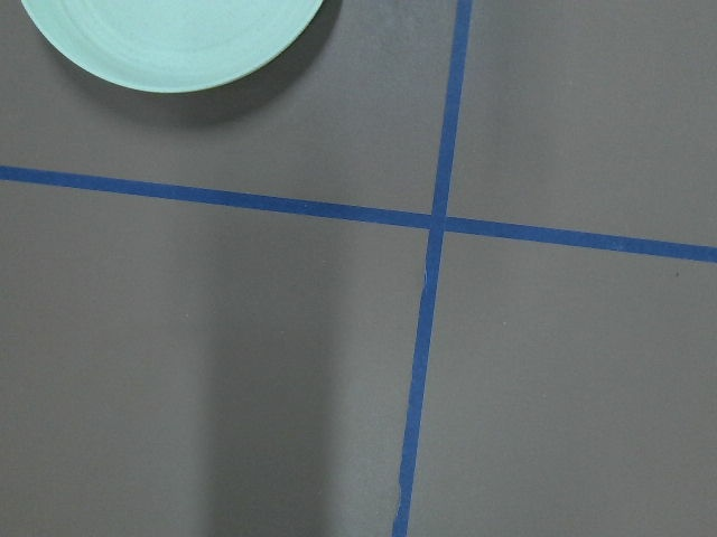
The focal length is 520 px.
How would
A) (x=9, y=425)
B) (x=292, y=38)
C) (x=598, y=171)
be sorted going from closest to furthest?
(x=292, y=38) < (x=598, y=171) < (x=9, y=425)

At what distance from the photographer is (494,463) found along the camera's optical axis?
0.366m

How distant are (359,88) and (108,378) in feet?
0.911

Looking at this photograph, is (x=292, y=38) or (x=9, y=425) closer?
(x=292, y=38)

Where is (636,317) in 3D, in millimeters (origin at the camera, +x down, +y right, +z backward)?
(35, 194, -359)

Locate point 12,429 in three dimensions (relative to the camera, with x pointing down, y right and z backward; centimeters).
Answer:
(12.1, -25.6, -38.1)

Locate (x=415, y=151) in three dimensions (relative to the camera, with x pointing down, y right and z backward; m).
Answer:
(-0.081, 0.040, -0.364)

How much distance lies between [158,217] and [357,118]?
0.526 ft

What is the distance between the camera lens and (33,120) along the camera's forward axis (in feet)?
1.233

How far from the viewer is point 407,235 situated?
1.199 ft

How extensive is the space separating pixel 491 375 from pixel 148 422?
0.250 metres

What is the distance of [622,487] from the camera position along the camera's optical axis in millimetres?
362

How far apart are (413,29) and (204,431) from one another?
1.062 ft

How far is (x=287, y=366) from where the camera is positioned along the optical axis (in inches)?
14.62

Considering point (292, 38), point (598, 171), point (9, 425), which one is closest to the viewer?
point (292, 38)

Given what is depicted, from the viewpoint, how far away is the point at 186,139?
371 mm

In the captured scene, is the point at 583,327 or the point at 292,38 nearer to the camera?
the point at 292,38

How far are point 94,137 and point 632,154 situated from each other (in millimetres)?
381

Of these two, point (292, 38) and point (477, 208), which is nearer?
point (292, 38)

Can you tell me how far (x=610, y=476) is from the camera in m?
0.362

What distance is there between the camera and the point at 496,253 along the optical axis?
0.363 metres

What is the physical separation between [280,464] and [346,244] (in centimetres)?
16.6

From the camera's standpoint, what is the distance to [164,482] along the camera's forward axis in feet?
1.238
